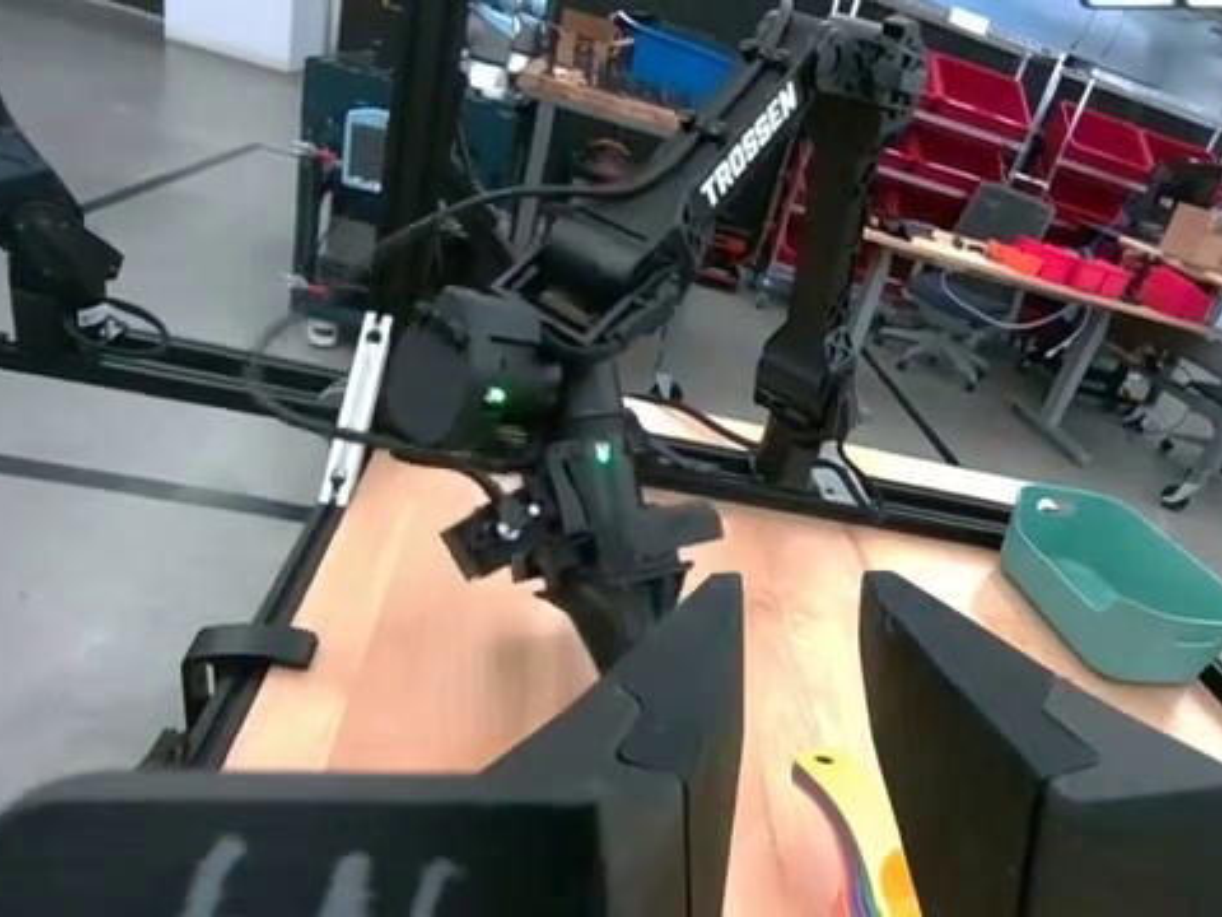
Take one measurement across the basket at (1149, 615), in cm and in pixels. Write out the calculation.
Physical span ≈ 20.3 cm
Edges: (1016, 507), (1206, 665)
Span in the image = √((1206 − 1016)² + (665 − 507)²) = 247 px
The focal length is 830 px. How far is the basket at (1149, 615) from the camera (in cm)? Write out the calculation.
Distance from the camera = focal length × physical span ÷ span in the image = 830 × 20.3 ÷ 247 = 68.2 cm
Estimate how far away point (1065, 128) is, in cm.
440.3
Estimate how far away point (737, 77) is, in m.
0.479
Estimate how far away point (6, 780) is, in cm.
116.4
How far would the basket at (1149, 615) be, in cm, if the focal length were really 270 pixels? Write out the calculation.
Distance from the camera = focal length × physical span ÷ span in the image = 270 × 20.3 ÷ 247 = 22.2 cm
